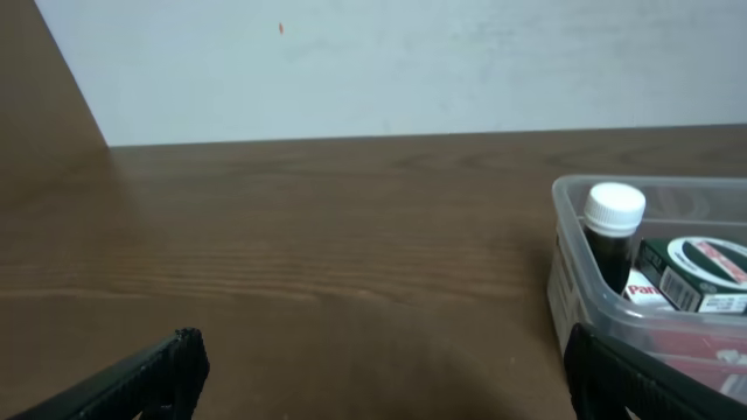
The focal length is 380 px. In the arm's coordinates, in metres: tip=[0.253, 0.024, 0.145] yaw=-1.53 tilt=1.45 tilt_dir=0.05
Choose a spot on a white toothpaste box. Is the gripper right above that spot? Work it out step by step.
White toothpaste box: pixel (642, 292)
Where the gripper would land: below the picture
Error right in the picture ≈ 0.174 m
Error up in the picture ≈ 0.123 m
Picture right, in the arm's axes = (cos(yaw), sin(yaw)) = (cos(-1.53), sin(-1.53)) = (0.041, -0.999)
Picture up, in the arm's axes = (-sin(yaw), cos(yaw)) = (0.999, 0.041)
Move = error right × picture right + error up × picture up = 0.174 × (0.041, -0.999) + 0.123 × (0.999, 0.041) = (0.130, -0.169) m
Target = tip + move = (0.253, 0.024) + (0.130, -0.169) = (0.383, -0.145) m
Distance to move = √(0.130² + (-0.169)²) = 0.213 m
Lined up (within 0.02 m)? 0.213 ≥ 0.02, so no
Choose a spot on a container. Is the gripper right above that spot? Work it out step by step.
Container: pixel (696, 205)
Where the gripper would land: below the picture
Error right in the picture ≈ 0.223 m
Error up in the picture ≈ 0.166 m
Picture right, in the arm's axes = (cos(yaw), sin(yaw)) = (cos(-1.53), sin(-1.53)) = (0.041, -0.999)
Picture up, in the arm's axes = (-sin(yaw), cos(yaw)) = (0.999, 0.041)
Move = error right × picture right + error up × picture up = 0.223 × (0.041, -0.999) + 0.166 × (0.999, 0.041) = (0.175, -0.216) m
Target = tip + move = (0.253, 0.024) + (0.175, -0.216) = (0.428, -0.192) m
Distance to move = √(0.175² + (-0.216)²) = 0.278 m
Lined up (within 0.02 m)? 0.278 ≥ 0.02, so no
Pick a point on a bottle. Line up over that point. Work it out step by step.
Bottle: pixel (615, 202)
Where the gripper would land: below the picture
Error right in the picture ≈ 0.134 m
Error up in the picture ≈ 0.122 m
Picture right, in the arm's axes = (cos(yaw), sin(yaw)) = (cos(-1.53), sin(-1.53)) = (0.041, -0.999)
Picture up, in the arm's axes = (-sin(yaw), cos(yaw)) = (0.999, 0.041)
Move = error right × picture right + error up × picture up = 0.134 × (0.041, -0.999) + 0.122 × (0.999, 0.041) = (0.127, -0.129) m
Target = tip + move = (0.253, 0.024) + (0.127, -0.129) = (0.380, -0.105) m
Distance to move = √(0.127² + (-0.129)²) = 0.181 m
Lined up before the move (within 0.02 m)? 0.181 ≥ 0.02, so no
